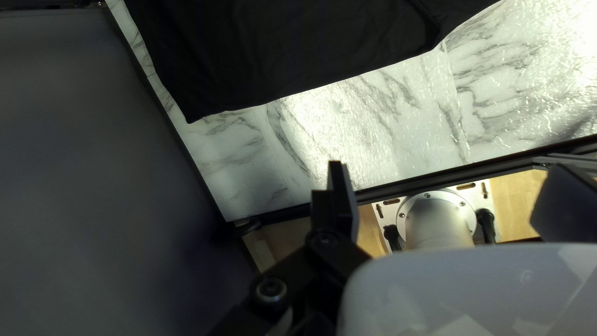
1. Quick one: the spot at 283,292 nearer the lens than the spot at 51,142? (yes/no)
Yes
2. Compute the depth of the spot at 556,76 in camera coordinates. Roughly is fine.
444 millimeters
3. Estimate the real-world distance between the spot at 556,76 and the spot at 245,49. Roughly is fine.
432 millimeters
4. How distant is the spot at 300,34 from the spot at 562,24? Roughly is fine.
332 millimeters
